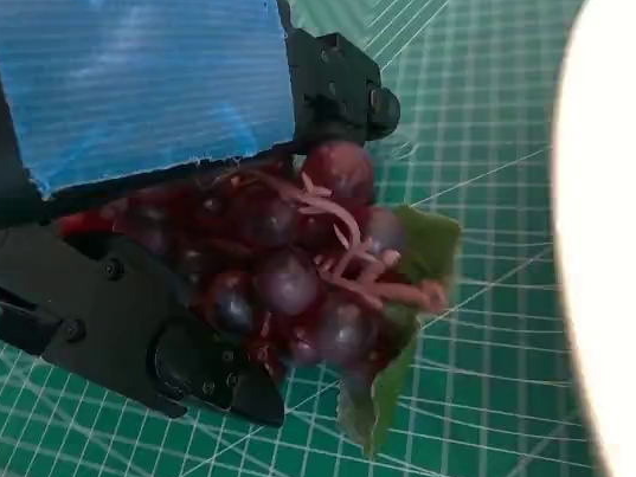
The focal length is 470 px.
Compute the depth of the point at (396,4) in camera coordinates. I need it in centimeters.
24.2 cm.
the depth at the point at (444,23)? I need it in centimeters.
22.3 cm.
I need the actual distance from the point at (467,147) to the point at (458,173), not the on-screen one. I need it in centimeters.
1.3 cm.
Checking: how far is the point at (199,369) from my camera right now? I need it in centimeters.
9.4 cm.
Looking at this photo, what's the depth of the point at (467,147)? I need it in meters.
0.179 m.
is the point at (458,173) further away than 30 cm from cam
No.
